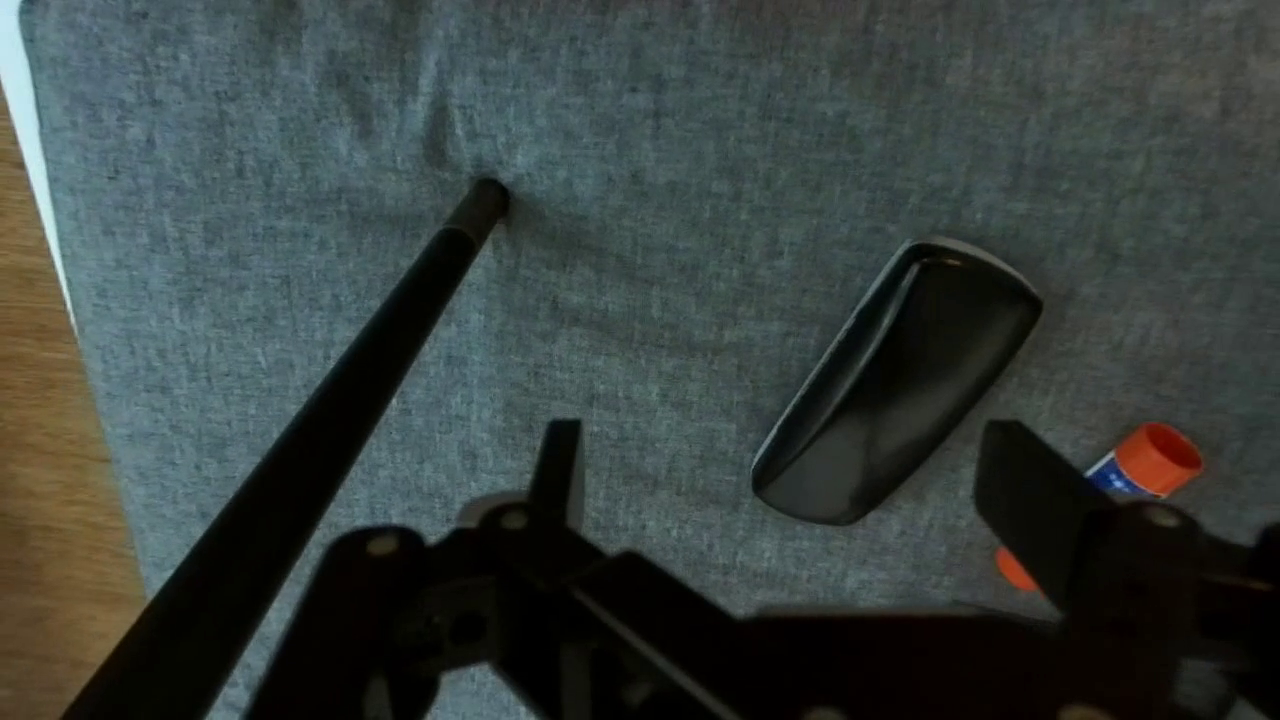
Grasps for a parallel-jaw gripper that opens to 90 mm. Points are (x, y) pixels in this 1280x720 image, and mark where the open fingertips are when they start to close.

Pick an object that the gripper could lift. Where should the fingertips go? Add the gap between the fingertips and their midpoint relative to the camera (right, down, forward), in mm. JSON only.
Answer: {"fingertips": [[795, 354], [960, 431]], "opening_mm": 86, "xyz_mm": [107, 14, 335]}

